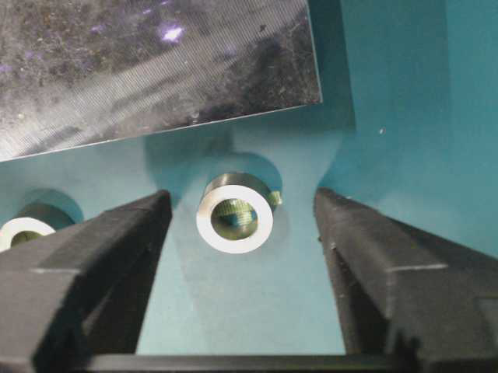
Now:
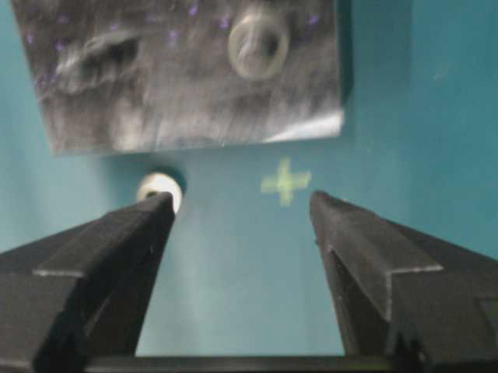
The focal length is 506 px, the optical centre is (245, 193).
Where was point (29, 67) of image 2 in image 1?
out of view
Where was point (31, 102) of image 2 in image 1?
out of view
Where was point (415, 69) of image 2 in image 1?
out of view
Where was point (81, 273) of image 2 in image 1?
on the gripper
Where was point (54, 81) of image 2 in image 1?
out of view
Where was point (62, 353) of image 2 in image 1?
on the gripper
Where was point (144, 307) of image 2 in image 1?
on the gripper
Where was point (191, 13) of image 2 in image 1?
out of view
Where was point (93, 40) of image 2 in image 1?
out of view
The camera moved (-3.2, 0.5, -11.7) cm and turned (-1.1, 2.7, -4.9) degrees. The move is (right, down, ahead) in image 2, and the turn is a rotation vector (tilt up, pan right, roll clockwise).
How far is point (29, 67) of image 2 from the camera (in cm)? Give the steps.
Match in image 1: out of view, so can't triangulate
Depth by eye ≈ 24.3 cm
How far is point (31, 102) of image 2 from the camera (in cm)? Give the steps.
Match in image 1: out of view, so can't triangulate
Depth by eye ≈ 27.8 cm
